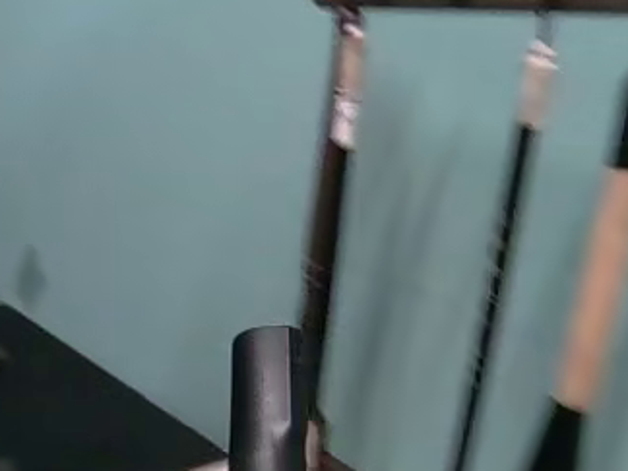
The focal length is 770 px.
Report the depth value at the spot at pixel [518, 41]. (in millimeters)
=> 416 millimeters
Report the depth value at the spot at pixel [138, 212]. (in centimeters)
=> 66.3 centimeters
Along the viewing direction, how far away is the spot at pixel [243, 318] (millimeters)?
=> 578 millimeters
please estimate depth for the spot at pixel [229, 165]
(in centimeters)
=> 58.0 centimeters
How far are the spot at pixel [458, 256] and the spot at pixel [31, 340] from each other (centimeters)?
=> 48.2 centimeters
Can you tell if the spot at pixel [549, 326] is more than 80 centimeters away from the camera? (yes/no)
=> no
